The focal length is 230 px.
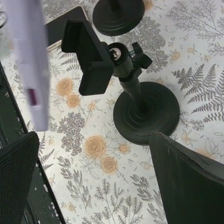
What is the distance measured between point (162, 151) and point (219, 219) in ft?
0.191

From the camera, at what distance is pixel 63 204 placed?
0.395m

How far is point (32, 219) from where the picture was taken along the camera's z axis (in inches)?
15.77

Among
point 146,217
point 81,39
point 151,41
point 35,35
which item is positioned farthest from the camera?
point 151,41

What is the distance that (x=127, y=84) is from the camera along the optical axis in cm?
26.8

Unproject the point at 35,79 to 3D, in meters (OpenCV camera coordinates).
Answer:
(-0.049, -0.021, 0.143)

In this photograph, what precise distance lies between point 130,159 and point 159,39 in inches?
9.23

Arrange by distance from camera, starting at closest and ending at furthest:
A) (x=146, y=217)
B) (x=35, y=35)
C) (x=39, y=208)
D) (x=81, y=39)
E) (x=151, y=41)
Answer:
(x=35, y=35) → (x=81, y=39) → (x=146, y=217) → (x=39, y=208) → (x=151, y=41)

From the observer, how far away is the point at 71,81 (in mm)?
472

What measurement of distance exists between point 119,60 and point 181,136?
206 mm

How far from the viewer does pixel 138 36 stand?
18.08 inches

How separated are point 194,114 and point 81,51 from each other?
23.7 cm

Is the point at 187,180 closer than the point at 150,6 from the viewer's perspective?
Yes

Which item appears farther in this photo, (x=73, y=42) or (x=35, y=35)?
(x=73, y=42)

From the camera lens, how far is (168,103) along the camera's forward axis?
383mm

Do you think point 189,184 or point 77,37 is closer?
point 189,184

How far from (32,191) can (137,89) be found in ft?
0.934

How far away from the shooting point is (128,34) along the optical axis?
0.468 meters

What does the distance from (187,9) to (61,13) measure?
29.1cm

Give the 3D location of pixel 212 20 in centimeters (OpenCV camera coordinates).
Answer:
(18.1, -16.7, 42.4)

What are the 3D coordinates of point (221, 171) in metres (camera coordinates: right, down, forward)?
(0.039, 0.022, 0.086)

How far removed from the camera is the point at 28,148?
0.407 ft

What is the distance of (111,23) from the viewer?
47.1cm
